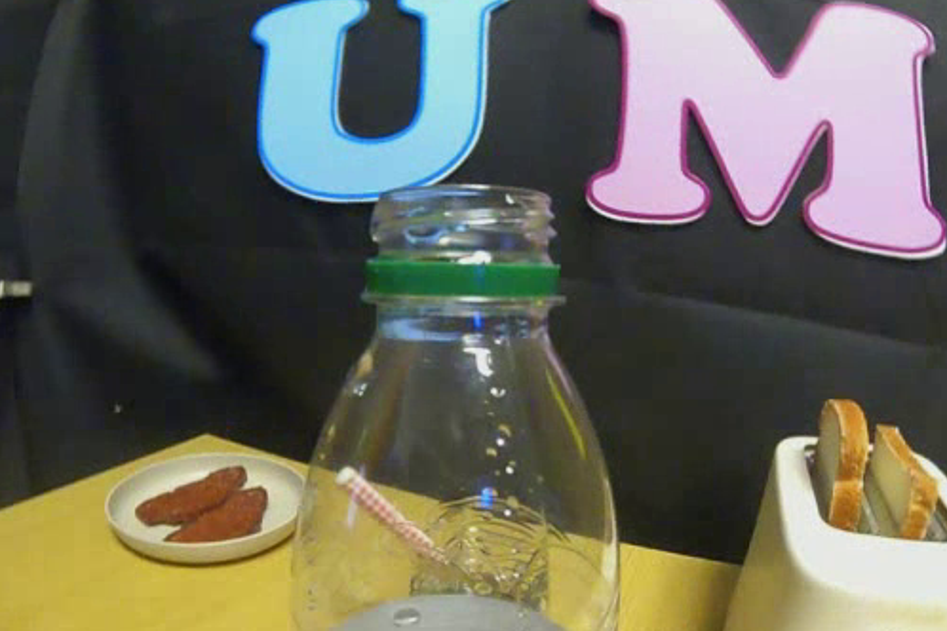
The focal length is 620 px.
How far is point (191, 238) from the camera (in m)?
0.742
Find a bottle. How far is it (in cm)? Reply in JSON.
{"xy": [461, 514], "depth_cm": 9.1}
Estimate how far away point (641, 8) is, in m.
0.452
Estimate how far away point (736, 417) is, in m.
0.519
